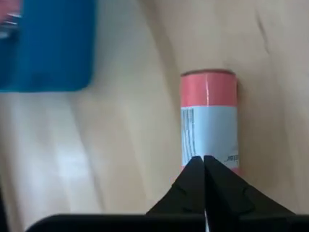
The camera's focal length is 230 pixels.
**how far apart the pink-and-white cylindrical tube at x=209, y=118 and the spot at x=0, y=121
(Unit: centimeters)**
25.0

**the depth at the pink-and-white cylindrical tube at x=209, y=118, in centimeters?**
12.1

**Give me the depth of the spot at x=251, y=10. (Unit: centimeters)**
14.2

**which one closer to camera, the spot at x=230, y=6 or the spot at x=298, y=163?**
spot at x=298, y=163

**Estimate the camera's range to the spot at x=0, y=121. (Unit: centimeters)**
27.6

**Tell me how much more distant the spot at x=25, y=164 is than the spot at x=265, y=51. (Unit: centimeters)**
12.0

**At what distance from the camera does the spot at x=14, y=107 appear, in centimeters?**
26.4

